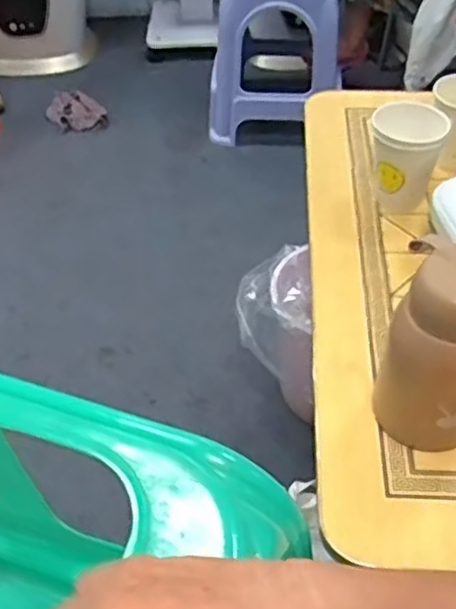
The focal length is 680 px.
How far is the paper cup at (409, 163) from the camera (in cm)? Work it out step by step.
Endpoints: (408, 98), (408, 213)
Actual size ~ 11.0 cm
Size in pixels = 213 - 98 = 115 px
Depth = focal length * actual size / size in pixels = 680 * 11.0 / 115 = 65.0 cm
